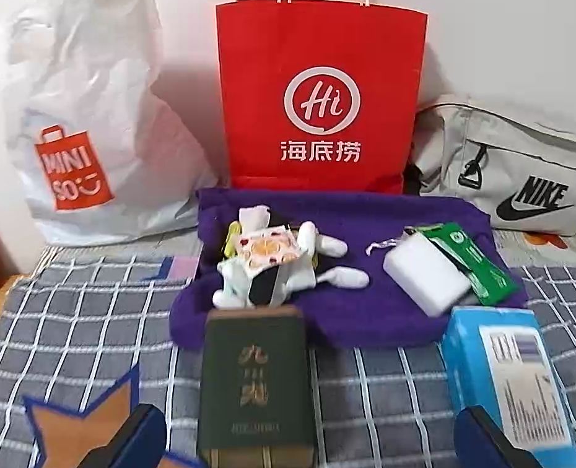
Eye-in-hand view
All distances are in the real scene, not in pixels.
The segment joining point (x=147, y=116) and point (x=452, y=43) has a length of 424 millimetres.
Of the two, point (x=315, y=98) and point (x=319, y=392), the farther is point (x=315, y=98).
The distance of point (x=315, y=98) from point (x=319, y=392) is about 309 millimetres.
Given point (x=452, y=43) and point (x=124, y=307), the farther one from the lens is point (x=452, y=43).
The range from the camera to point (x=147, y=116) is 359 millimetres.
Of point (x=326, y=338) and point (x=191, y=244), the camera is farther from point (x=191, y=244).
